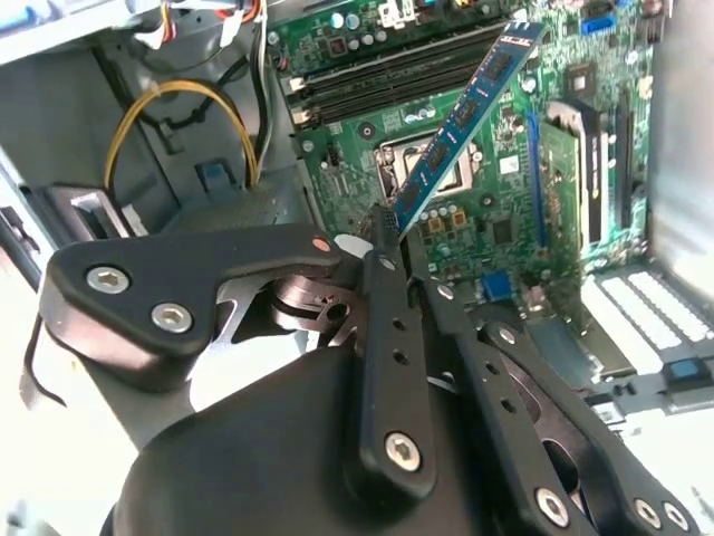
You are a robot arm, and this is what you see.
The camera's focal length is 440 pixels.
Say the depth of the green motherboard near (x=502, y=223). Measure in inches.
13.5 inches.

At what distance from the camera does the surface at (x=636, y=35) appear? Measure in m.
0.279 metres.

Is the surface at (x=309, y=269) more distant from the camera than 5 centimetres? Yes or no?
Yes.

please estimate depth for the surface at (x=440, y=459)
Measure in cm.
7.5 centimetres.

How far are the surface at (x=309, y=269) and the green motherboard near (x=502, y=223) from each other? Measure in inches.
10.6 inches.

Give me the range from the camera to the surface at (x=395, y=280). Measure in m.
0.116 metres.

